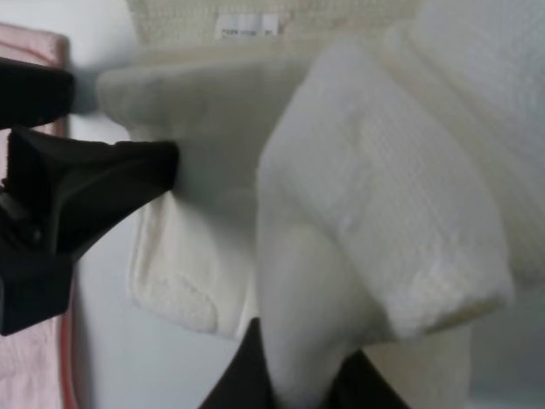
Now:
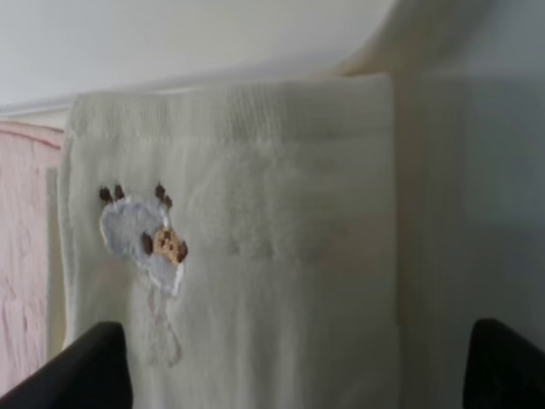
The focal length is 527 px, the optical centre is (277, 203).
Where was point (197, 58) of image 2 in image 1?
out of view
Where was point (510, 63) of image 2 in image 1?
out of view
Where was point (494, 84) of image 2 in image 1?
out of view
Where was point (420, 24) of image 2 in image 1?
out of view
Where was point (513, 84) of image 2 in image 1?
out of view
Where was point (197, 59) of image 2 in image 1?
out of view
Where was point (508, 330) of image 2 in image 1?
on the gripper
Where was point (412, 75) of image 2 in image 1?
out of view
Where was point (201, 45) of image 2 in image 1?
out of view
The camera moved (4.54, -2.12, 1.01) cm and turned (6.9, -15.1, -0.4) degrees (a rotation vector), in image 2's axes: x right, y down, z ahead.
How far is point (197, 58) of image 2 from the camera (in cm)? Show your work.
Match in image 1: out of view, so can't triangulate
Depth by eye ≈ 20.4 cm
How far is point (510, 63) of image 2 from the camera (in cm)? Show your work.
Match in image 1: out of view, so can't triangulate
Depth by eye ≈ 12.0 cm
